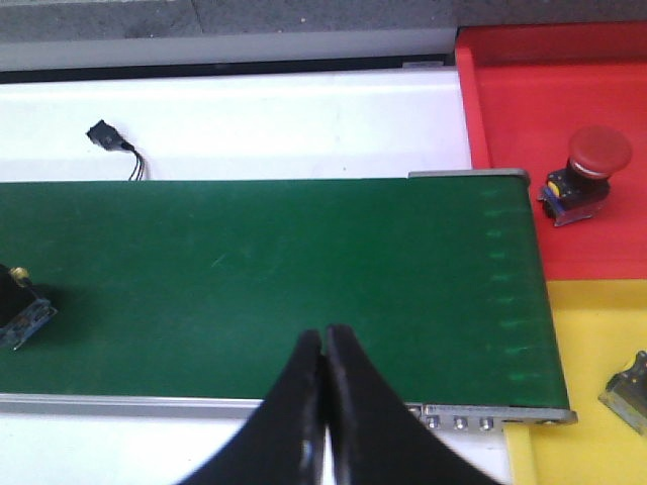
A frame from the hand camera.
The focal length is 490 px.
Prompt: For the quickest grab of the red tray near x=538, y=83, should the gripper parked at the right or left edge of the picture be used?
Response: Right.

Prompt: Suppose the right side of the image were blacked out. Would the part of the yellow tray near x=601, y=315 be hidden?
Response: Yes.

